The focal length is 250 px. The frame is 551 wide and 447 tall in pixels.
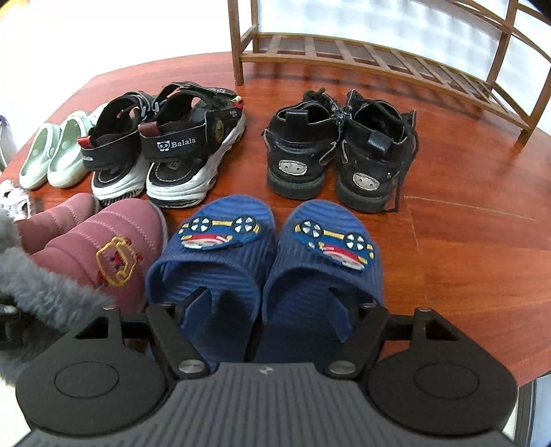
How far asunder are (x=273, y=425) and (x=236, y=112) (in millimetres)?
289

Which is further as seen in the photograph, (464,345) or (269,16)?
(269,16)

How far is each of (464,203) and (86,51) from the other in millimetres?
980

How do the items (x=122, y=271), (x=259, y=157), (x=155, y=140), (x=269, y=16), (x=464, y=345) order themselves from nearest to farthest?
(x=464, y=345), (x=122, y=271), (x=155, y=140), (x=259, y=157), (x=269, y=16)

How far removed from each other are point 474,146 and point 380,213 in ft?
0.96

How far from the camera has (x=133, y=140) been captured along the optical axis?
0.21m

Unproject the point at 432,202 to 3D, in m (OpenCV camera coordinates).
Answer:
(0.184, -0.030, 0.243)

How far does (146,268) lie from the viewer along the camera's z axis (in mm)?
164

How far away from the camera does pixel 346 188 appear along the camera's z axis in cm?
23.1

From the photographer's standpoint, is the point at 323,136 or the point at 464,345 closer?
the point at 464,345

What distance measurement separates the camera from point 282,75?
42.4 cm

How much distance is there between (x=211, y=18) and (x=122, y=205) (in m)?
0.57

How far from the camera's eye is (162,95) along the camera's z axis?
0.738ft

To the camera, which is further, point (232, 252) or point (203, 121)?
point (203, 121)

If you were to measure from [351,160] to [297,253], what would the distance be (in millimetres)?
117

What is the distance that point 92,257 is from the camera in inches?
5.02

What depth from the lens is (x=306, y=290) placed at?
0.492ft

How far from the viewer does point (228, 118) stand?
25.0 cm

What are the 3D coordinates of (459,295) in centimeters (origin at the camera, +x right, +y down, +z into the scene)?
(17.5, 6.1, 18.0)

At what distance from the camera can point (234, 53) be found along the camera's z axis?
1.153 feet

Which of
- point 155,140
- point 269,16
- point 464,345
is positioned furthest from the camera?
point 269,16

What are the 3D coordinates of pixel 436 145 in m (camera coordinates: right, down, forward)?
(0.251, -0.125, 0.306)

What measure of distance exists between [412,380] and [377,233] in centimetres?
18.9
